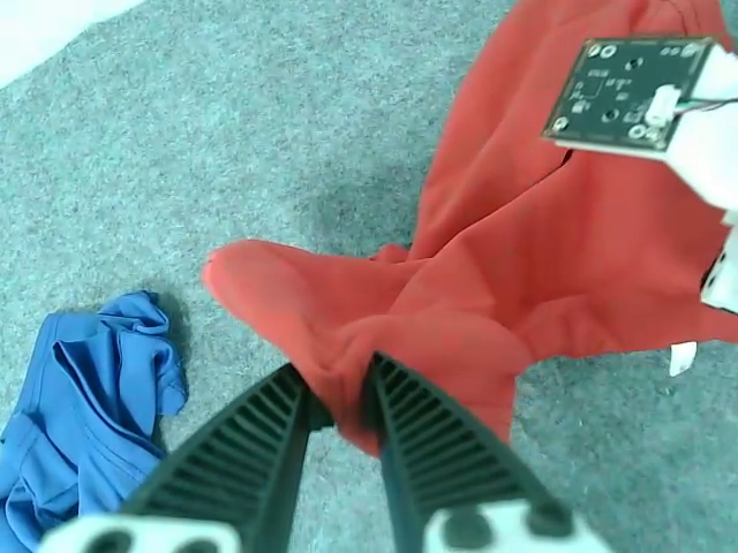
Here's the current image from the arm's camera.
Question: depth from camera for pixel (325,44)
Answer in centimetres. Round it. Answer in a sentence.
Answer: It's roughly 33cm from the lens.

Question: camera-to-pixel (29,350) minus camera-to-pixel (391,413) (centimetres)? Round it. Tell me briefly.
Answer: Close to 28cm.

Question: Say whether pixel (383,174) is located less than 62cm from the camera that shot this.
Answer: Yes

Question: Report the depth value at pixel (257,349). Answer in centimetres. Round it. Answer in a sentence.
Answer: That's 35cm.

Question: Quick one: depth of pixel (107,29) (centimetres)? Round it. Tell me briefly.
Answer: Approximately 37cm.

Question: What's the depth of pixel (253,479) in this frame (centimetres)? Round it. Tell me briefly.
Answer: About 9cm.

Question: How far is pixel (257,349) located from pixel (107,29) (centimetres)? Round it. Tell me briefly.
Answer: Straight line: 25cm.

